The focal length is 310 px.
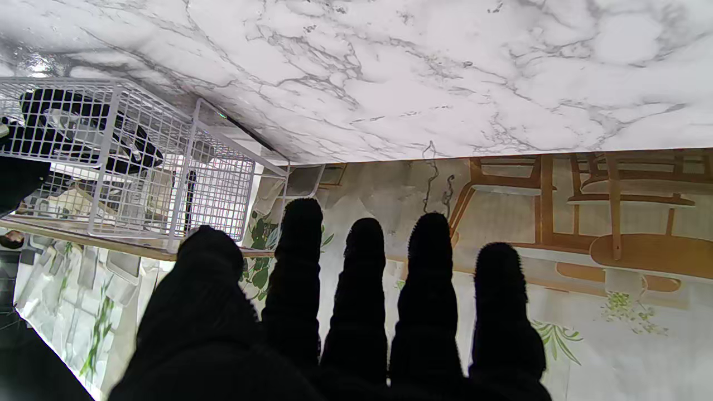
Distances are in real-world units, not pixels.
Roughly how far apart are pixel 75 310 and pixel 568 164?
2.441m

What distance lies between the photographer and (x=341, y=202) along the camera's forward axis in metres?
0.831

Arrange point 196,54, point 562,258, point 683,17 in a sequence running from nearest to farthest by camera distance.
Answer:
point 683,17 < point 196,54 < point 562,258

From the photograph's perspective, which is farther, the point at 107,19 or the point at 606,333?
the point at 606,333

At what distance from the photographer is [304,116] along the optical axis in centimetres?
35.6

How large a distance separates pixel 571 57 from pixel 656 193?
456 mm

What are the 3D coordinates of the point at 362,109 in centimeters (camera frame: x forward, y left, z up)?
(31.2, -0.6, 9.2)

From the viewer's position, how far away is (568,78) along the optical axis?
214 mm

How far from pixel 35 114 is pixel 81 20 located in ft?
0.495

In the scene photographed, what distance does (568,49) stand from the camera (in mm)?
187

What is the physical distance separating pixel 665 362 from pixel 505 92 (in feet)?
1.479

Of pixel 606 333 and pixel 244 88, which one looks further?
pixel 606 333

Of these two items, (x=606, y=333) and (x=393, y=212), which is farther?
(x=393, y=212)

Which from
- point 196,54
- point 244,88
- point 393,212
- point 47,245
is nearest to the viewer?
point 196,54

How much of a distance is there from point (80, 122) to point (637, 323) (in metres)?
0.739

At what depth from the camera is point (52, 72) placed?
0.332 metres

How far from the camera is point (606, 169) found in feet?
1.758

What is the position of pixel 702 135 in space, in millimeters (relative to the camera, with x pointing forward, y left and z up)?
(258, -291, 54)

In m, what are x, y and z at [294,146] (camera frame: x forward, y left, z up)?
(0.483, 0.097, 0.085)

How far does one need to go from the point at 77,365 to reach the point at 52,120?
1.979 metres

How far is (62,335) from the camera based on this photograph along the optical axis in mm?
1725

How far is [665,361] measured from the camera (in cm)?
39.8

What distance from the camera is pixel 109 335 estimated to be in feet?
4.758
